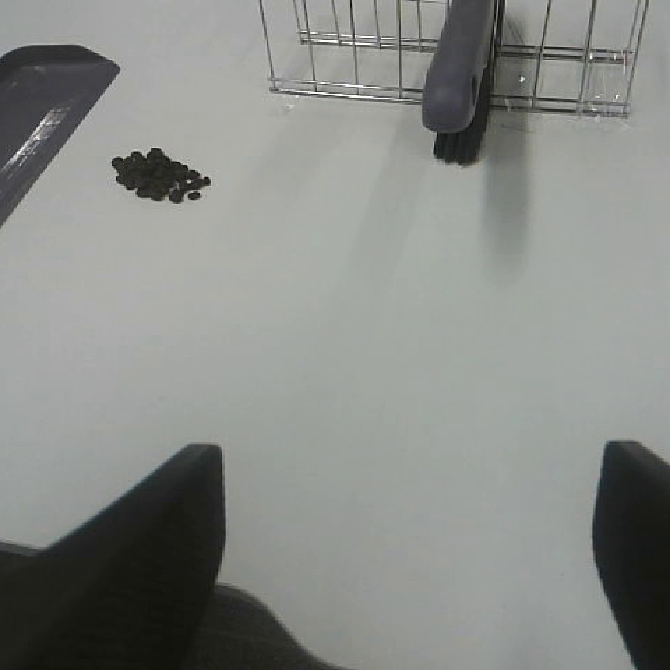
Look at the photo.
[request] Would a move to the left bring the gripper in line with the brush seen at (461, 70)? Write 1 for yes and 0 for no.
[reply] 0
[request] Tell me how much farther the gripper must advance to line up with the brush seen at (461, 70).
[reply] 282 mm
